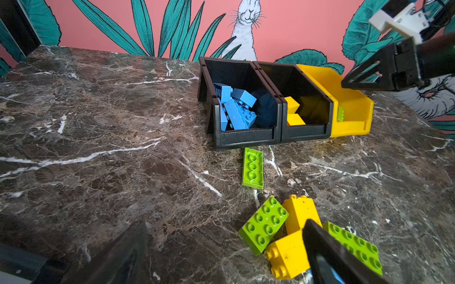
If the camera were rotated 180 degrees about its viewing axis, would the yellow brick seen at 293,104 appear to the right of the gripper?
no

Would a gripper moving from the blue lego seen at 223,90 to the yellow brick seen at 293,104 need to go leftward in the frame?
no

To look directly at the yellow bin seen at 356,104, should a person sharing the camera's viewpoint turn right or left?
right

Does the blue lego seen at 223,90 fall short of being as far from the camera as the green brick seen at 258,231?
no

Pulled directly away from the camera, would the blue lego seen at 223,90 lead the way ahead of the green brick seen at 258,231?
yes

